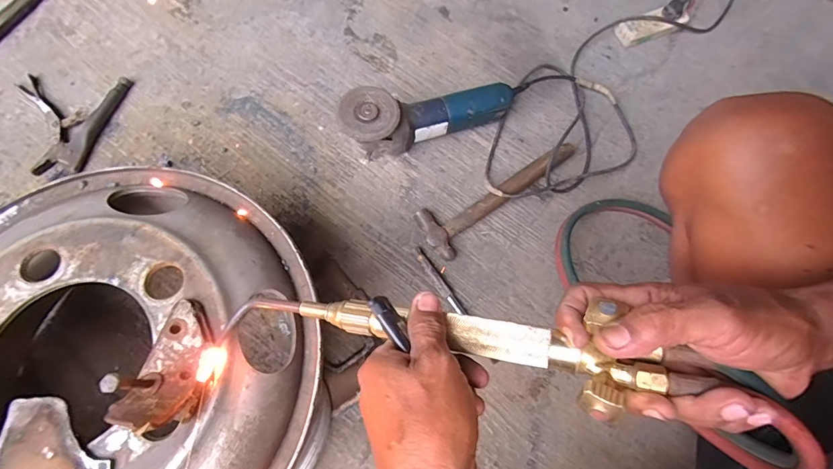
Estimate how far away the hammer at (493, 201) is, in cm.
64.6
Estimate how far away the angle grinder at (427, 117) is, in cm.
64.5
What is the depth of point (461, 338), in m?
0.27
